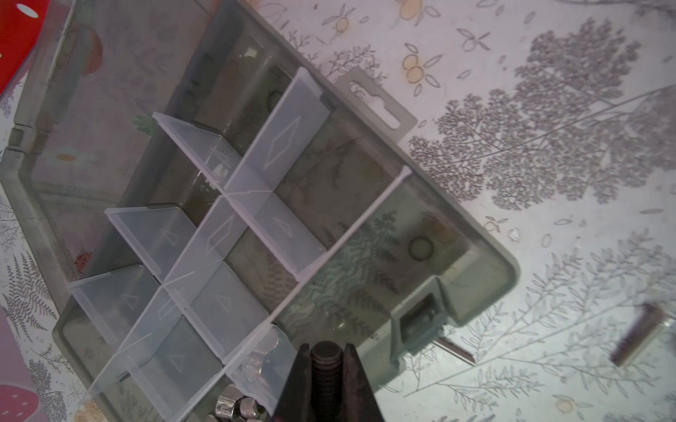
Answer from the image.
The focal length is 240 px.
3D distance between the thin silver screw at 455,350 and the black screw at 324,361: 12 cm.
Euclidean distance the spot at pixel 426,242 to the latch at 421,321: 5 cm.
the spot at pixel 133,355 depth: 17 cm.
